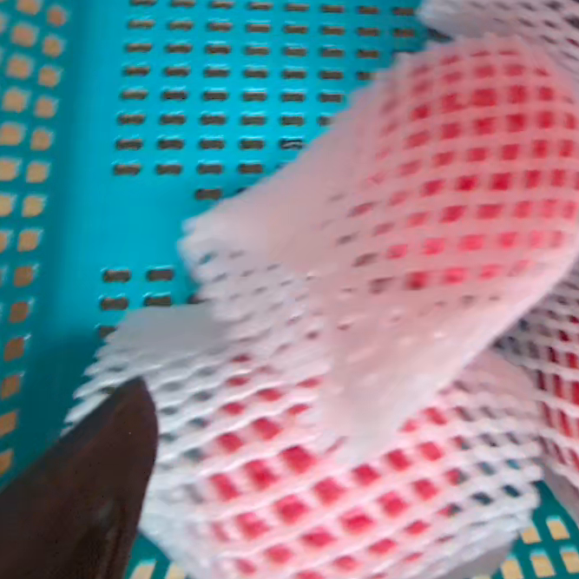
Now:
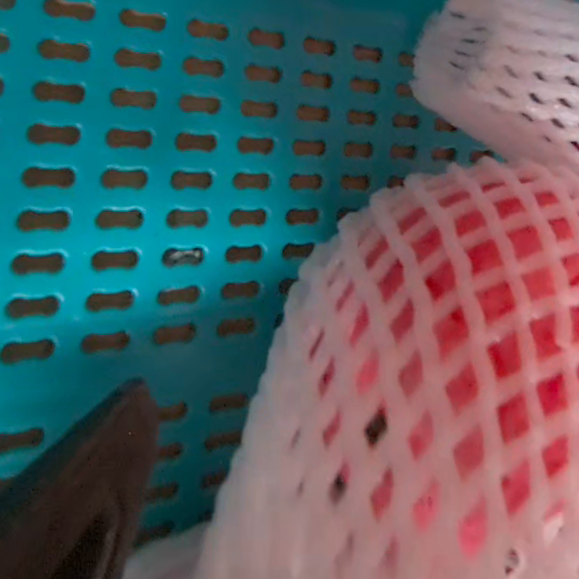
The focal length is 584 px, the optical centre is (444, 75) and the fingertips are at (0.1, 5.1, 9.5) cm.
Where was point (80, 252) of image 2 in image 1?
[234, 136]
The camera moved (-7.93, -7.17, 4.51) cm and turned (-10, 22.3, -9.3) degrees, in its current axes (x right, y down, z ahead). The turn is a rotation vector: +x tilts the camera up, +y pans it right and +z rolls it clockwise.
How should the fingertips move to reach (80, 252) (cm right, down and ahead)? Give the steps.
In image 1: (234, 136)
Lens distortion: small
Without the rotation = (234, 136) rotated by (10, -22.3, 9.3) degrees = (-84, -31)
Parallax in y = -31 - 252 = -283 px
Pixels from centre = -31 - 75 = -106 px
Depth = (focal length × move down - pixels from centre × move ahead) / parallax = (584 × (-7.17) - (-106) × 4.51) / (-283) = (-4187.28 - (-478.06)) / (-283) = -3709.22 / (-283) = 13.1 cm
Right of the camera ≈ -8.2 cm
Down from the camera ≈ 3.7 cm
From the fingertips = (right, down, depth) - fingertips = (-8.2, 3.7, 13.1) - (0.1, 5.1, 9.5) = (-8.3, -1.4, 3.6) cm
Between the fingers? no
